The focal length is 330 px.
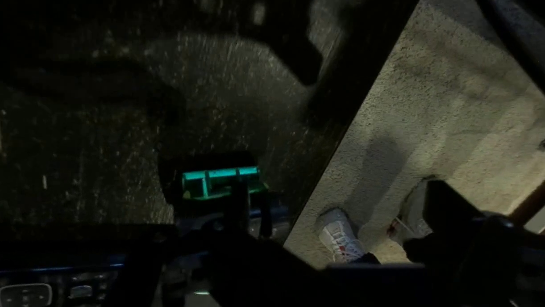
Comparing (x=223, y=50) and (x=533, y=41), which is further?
(x=533, y=41)

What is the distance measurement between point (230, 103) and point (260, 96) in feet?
0.06

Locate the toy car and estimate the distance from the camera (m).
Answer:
(216, 185), 0.200 m

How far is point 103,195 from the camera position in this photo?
197 millimetres

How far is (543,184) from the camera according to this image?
128.0 cm

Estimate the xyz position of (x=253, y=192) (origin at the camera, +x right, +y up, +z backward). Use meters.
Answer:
(-0.011, -0.023, -0.195)

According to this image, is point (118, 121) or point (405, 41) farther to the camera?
point (405, 41)

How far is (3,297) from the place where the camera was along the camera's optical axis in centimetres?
19.6

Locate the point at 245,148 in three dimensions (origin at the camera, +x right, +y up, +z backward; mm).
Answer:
(-17, 3, -209)

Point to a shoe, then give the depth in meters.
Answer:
(339, 235), 0.942 meters

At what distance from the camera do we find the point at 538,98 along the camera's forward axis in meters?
0.93

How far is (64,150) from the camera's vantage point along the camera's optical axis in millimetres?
172

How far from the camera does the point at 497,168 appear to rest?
109.4 centimetres

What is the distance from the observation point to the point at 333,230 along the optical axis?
3.096 ft

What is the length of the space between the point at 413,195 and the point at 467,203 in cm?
98.5

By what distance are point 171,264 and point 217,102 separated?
103 mm

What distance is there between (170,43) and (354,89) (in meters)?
0.11

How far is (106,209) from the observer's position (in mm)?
204

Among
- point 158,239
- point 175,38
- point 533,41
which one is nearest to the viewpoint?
point 158,239
